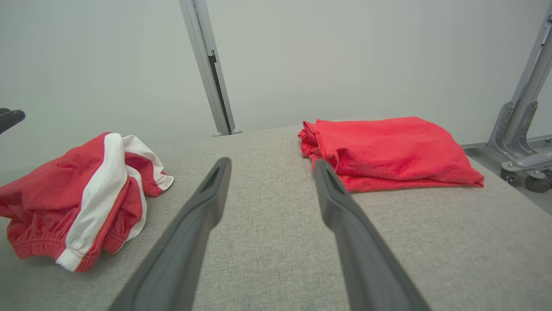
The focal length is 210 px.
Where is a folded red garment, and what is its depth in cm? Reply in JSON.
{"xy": [388, 147], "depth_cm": 27.1}
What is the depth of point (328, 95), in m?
0.693
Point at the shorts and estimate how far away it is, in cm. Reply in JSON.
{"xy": [64, 190], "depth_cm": 20.1}
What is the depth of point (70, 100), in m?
0.662
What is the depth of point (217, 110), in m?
0.704
